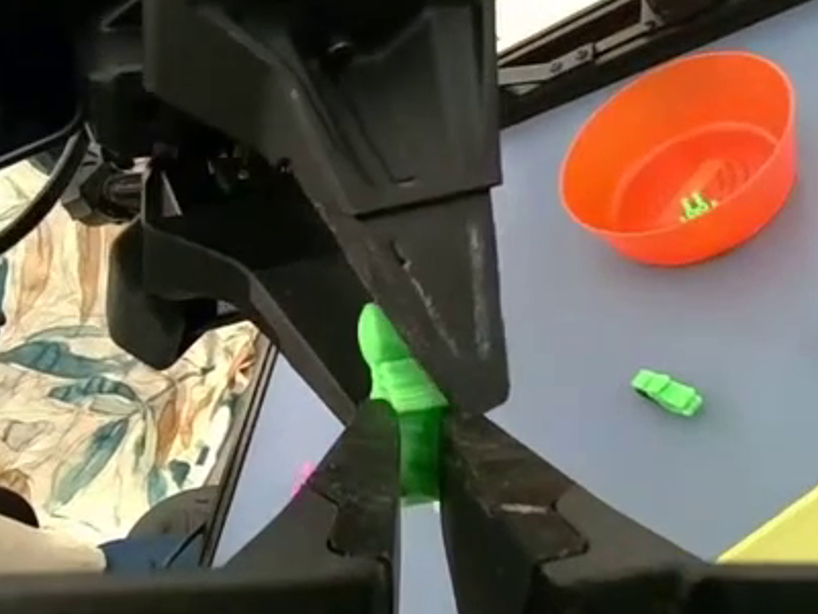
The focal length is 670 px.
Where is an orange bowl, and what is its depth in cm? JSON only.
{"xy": [682, 144], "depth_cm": 38.8}
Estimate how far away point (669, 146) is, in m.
0.39
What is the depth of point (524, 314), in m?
0.41
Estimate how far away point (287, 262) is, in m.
0.14
